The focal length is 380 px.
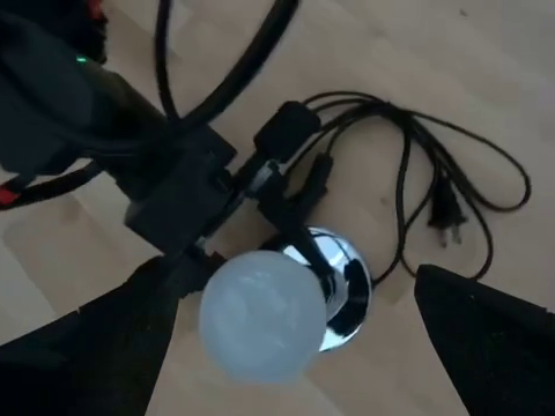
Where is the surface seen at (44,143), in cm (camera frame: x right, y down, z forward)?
(-10.5, -2.9, 16.4)

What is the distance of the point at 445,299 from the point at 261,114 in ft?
0.93

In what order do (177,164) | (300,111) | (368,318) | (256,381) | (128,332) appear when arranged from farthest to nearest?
1. (368,318)
2. (300,111)
3. (177,164)
4. (256,381)
5. (128,332)

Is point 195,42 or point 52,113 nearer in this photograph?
point 52,113

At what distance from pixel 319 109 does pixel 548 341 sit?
0.954 feet

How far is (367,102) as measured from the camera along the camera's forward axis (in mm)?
322

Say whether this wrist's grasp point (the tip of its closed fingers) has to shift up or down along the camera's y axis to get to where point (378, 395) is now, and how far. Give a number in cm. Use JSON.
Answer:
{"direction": "down", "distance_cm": 12.3}

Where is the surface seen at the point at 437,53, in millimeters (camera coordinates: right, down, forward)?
(135, -131, 322)

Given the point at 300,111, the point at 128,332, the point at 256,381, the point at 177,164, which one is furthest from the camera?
the point at 300,111

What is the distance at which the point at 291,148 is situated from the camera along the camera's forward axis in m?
0.25

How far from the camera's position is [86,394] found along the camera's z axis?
0.195 ft

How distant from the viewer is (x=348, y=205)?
0.31 metres

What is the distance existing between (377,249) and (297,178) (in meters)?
0.09

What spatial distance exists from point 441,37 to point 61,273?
412mm

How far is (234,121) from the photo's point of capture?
0.35 m

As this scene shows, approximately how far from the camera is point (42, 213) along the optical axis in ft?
1.24

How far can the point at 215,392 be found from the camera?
309mm

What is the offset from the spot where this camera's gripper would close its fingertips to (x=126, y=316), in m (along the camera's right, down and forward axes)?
(-0.036, 0.002, -0.037)

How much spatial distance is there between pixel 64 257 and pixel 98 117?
0.24m

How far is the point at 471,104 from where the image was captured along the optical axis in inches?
12.15

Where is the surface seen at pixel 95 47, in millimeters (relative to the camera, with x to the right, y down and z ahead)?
(-115, -101, 232)

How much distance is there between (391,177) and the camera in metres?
0.31

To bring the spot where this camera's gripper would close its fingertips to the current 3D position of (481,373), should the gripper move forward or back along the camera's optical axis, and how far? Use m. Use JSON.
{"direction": "back", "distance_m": 0.029}

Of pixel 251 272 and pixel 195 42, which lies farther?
pixel 195 42

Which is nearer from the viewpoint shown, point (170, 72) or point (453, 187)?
point (453, 187)

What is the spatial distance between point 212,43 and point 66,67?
0.23 metres

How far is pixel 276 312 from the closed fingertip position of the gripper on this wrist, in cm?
5.8
